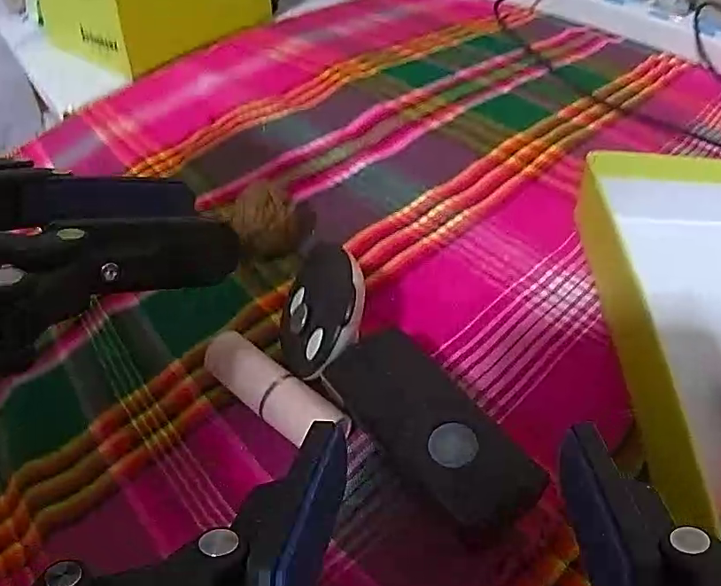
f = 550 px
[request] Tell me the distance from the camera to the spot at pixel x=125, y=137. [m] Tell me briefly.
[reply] It's 0.310 meters away.
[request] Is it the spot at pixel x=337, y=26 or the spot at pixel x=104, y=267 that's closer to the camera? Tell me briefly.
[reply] Should be the spot at pixel x=104, y=267.
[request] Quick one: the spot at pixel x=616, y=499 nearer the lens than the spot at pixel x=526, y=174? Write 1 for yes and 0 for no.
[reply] 1
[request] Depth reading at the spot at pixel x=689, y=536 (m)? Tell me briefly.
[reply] That's 0.068 meters.
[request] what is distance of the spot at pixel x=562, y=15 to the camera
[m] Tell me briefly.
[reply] Somewhere near 0.408 meters.
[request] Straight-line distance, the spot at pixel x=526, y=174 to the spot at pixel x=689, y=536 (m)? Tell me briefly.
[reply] Looks like 0.203 meters.
